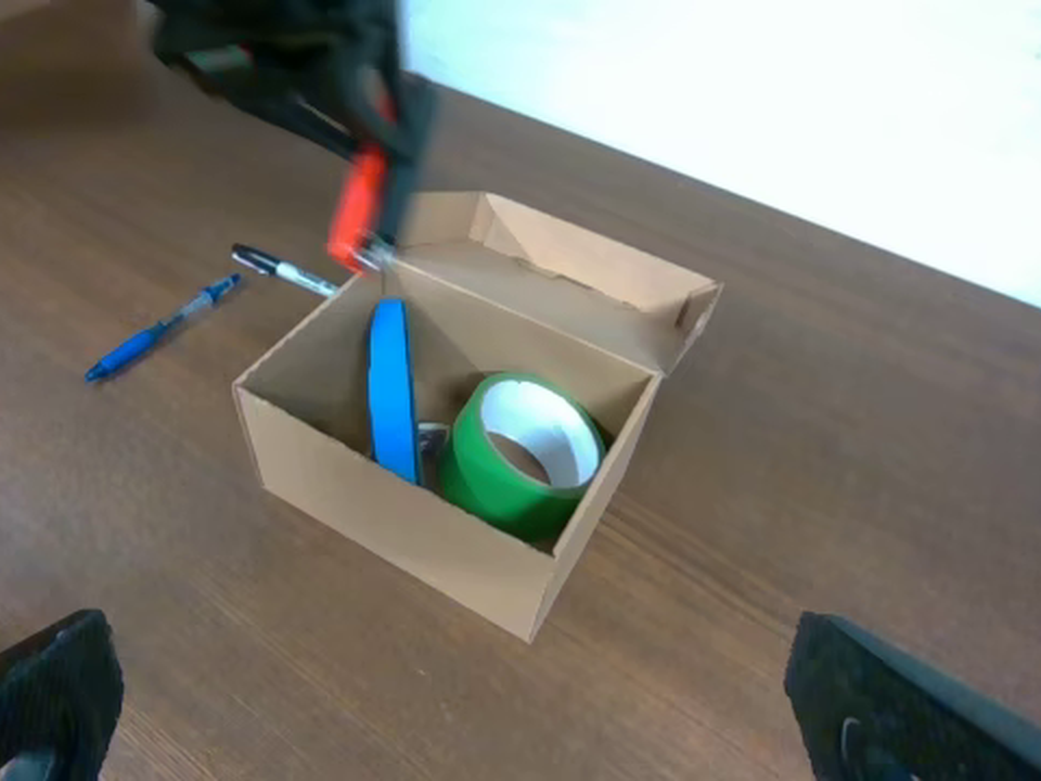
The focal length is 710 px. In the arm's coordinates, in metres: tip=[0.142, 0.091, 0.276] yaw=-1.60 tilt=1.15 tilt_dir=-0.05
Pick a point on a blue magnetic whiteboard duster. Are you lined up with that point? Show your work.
Blue magnetic whiteboard duster: pixel (391, 369)
Going straight down, the gripper lands: below the image
Offset right in the image: about -0.032 m
Offset up in the image: about 0.239 m
Image right, in the arm's axes = (cos(yaw), sin(yaw)) = (cos(-1.60), sin(-1.60)) = (-0.029, -1.000)
Image up, in the arm's axes = (-sin(yaw), cos(yaw)) = (1.000, -0.029)
Move = offset right * image right + offset up * image up = -0.032 * (-0.029, -1.000) + 0.239 * (1.000, -0.029) = (0.240, 0.025) m
Target = tip + move = (0.142, 0.091) + (0.240, 0.025) = (0.382, 0.116) m
Distance to move = sqrt(0.240^2 + 0.025^2) = 0.241 m
Lined up (within 0.02 m)? 0.241 >= 0.02, so no
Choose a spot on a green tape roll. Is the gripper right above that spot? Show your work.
Green tape roll: pixel (517, 411)
Going straight down, the gripper lands: below the image
Offset right in the image: about 0.045 m
Offset up in the image: about 0.245 m
Image right, in the arm's axes = (cos(yaw), sin(yaw)) = (cos(-1.60), sin(-1.60)) = (-0.029, -1.000)
Image up, in the arm's axes = (-sin(yaw), cos(yaw)) = (1.000, -0.029)
Move = offset right * image right + offset up * image up = 0.045 * (-0.029, -1.000) + 0.245 * (1.000, -0.029) = (0.244, -0.052) m
Target = tip + move = (0.142, 0.091) + (0.244, -0.052) = (0.386, 0.039) m
Distance to move = sqrt(0.244^2 + (-0.052)^2) = 0.249 m
Lined up (within 0.02 m)? 0.249 >= 0.02, so no
